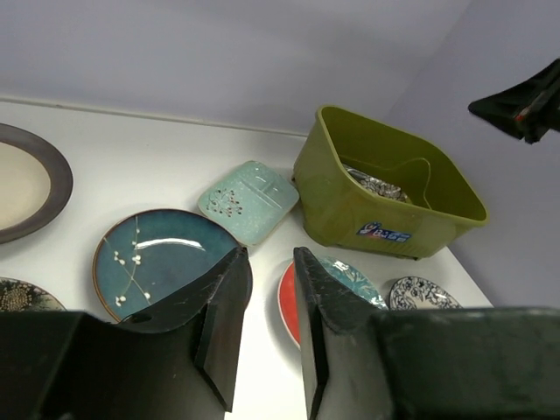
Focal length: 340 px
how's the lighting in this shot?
The lighting is soft and fairly even, with a slightly dim look overall.
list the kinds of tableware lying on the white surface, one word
Plates
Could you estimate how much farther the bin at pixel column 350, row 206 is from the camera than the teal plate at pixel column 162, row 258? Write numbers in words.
Eight centimetres
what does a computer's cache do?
It keeps frequently used data in fast storage so it can be accessed more quickly.
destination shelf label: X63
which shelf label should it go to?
It should go to the shelf labelled X63.
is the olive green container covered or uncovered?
uncovered, no lid on
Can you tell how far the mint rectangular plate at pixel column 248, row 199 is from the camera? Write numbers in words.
Sixty-four centimetres
